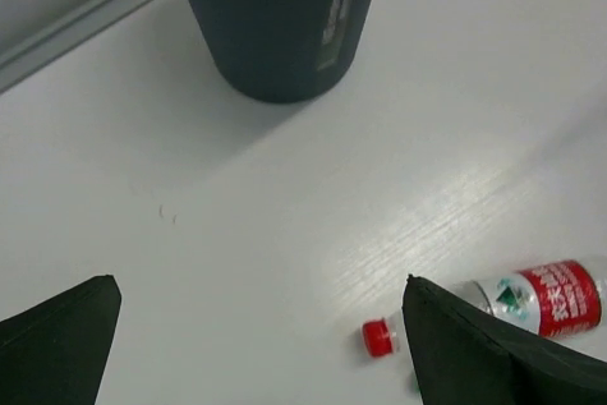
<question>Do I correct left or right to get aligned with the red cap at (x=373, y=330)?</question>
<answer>Right</answer>
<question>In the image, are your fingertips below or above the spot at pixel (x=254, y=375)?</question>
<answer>Above</answer>
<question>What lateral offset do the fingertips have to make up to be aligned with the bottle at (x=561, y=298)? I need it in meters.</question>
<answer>0.238 m right</answer>
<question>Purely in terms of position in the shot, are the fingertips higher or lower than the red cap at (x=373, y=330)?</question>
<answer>Higher</answer>
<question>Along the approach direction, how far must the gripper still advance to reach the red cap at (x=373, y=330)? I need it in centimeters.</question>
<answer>12.3 cm</answer>
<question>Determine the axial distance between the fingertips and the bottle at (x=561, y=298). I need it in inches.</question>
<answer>5.2 in</answer>
